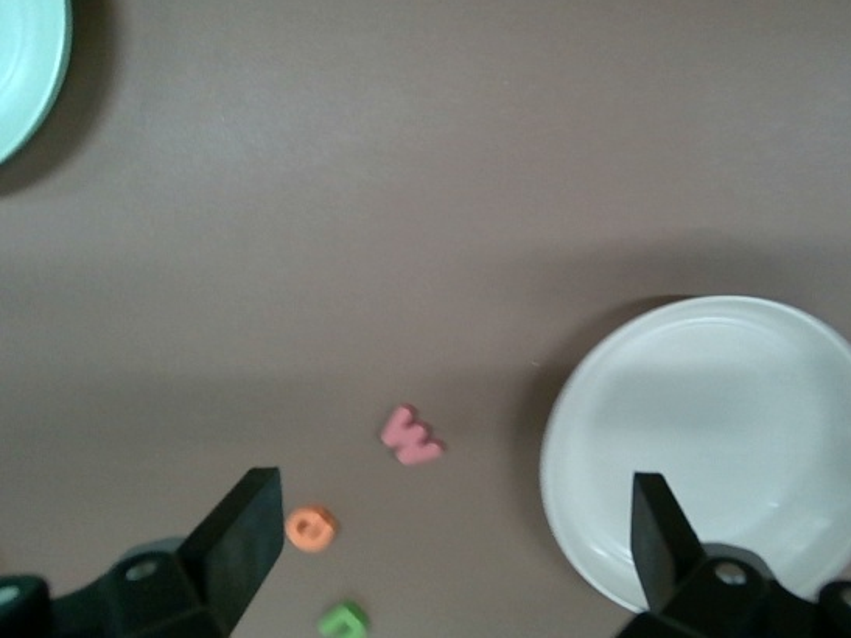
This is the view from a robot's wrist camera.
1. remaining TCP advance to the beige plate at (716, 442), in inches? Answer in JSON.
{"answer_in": 7.3}
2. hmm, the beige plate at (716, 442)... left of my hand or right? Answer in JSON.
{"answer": "right"}
